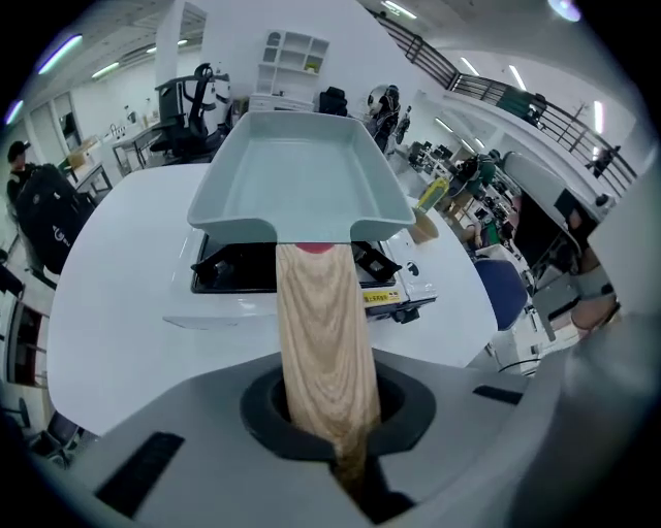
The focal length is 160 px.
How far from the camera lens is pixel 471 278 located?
44.9cm

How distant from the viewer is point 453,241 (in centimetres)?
53.1

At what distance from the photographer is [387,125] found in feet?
6.849

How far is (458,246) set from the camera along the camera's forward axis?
52.4 centimetres

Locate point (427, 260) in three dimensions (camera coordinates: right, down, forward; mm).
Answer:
(262, -18, 397)

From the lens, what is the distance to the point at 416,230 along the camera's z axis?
38.1 cm

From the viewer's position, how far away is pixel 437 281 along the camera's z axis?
370mm

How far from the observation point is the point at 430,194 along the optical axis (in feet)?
1.570

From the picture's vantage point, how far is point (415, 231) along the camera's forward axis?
0.385 metres

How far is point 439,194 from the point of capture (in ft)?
1.505
